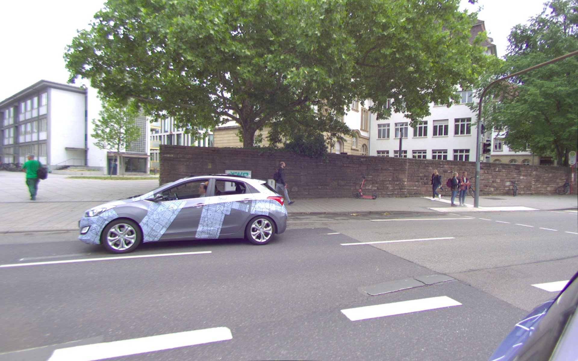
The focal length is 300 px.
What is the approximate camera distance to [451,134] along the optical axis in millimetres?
35133

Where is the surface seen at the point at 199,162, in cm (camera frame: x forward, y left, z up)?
(1331, 380, 61)

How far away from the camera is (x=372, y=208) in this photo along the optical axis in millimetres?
12455

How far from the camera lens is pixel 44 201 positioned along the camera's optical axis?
11612 mm

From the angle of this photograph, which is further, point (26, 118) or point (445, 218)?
point (26, 118)

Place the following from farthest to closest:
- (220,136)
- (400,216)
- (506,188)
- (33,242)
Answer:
1. (220,136)
2. (506,188)
3. (400,216)
4. (33,242)

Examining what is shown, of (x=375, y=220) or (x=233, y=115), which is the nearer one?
(x=375, y=220)

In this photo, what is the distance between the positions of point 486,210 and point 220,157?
12.4 metres

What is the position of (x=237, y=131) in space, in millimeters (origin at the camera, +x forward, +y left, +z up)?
(21134, 3344, 3072)

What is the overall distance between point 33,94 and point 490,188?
5534 centimetres

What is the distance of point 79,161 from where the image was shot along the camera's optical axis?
41.3 metres

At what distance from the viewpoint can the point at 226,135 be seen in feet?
119

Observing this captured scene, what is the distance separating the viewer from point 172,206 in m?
5.81

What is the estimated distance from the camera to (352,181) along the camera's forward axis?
16.3 meters

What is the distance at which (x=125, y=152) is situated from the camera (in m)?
39.9

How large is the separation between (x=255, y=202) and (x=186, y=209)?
139 cm

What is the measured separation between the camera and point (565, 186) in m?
23.9

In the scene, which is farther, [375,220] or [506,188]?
[506,188]

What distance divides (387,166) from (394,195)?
5.50 feet

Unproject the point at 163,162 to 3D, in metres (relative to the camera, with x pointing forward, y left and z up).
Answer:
(12.76, 5.20, 0.58)

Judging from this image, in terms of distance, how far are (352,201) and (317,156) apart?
2.85 meters

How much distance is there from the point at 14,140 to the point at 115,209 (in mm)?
60583

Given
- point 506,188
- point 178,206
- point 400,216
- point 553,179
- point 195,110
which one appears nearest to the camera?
point 178,206
